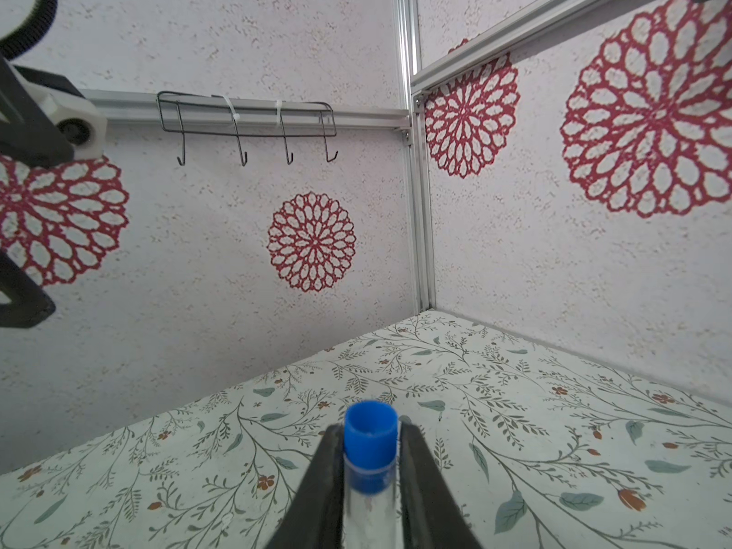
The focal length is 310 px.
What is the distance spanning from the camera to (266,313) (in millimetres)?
537

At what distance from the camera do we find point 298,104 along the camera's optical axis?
0.482 metres

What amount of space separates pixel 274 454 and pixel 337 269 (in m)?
0.337

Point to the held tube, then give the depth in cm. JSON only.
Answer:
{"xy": [368, 518], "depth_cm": 8.5}

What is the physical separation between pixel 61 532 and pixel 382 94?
0.683 metres

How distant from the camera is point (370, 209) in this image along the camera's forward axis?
616 millimetres

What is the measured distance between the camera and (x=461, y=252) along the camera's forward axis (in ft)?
1.979

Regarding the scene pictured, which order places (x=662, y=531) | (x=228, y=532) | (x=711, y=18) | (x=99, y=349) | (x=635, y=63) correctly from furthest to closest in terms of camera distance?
(x=99, y=349) → (x=635, y=63) → (x=711, y=18) → (x=228, y=532) → (x=662, y=531)

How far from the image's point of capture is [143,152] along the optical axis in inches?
16.59

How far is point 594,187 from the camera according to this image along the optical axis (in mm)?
390

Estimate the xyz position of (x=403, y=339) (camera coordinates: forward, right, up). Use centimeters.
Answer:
(51.9, 6.4, -10.2)

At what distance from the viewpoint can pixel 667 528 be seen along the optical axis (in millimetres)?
202

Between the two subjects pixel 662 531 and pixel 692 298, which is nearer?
pixel 662 531

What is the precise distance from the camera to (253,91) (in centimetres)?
47.7

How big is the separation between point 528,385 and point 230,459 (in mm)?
333

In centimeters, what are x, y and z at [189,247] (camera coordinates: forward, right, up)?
(46.5, -26.3, 3.8)

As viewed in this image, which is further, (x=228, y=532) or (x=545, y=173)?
(x=545, y=173)

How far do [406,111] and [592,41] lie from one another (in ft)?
1.001
